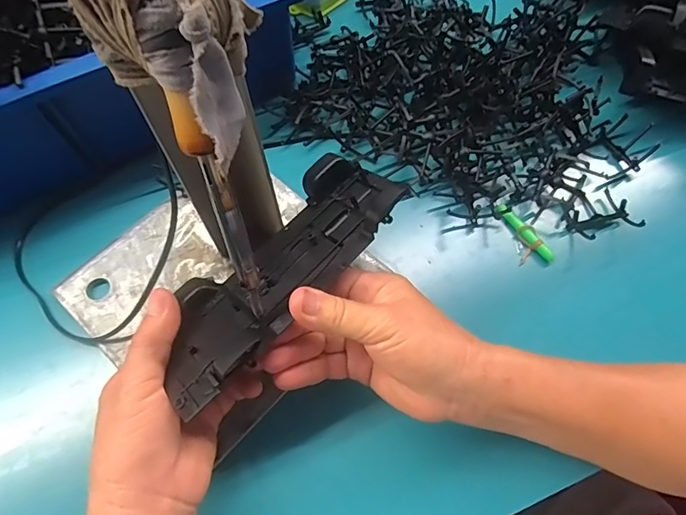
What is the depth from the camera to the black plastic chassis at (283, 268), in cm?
29.5
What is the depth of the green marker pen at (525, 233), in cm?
38.8
